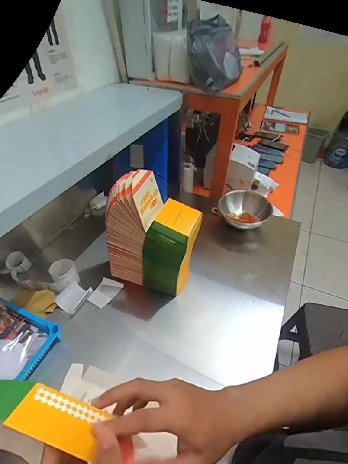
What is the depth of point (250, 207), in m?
0.93
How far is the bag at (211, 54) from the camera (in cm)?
81.0
